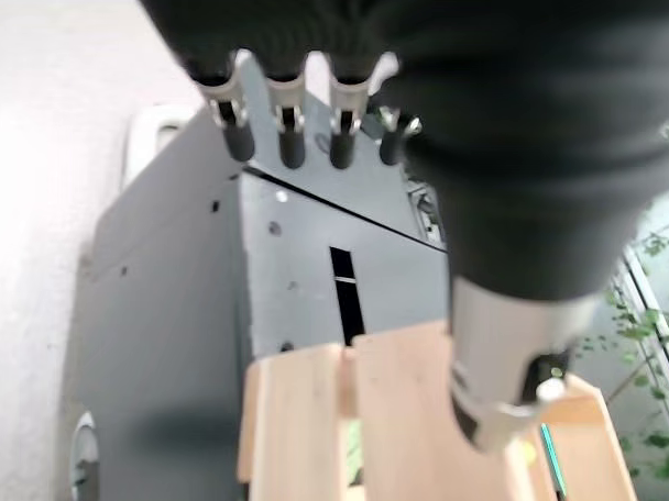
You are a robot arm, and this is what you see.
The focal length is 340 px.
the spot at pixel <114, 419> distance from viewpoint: 357 millimeters
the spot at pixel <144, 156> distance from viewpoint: 805 millimeters
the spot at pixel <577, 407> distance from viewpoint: 362 millimeters
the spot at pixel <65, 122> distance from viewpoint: 718 millimeters
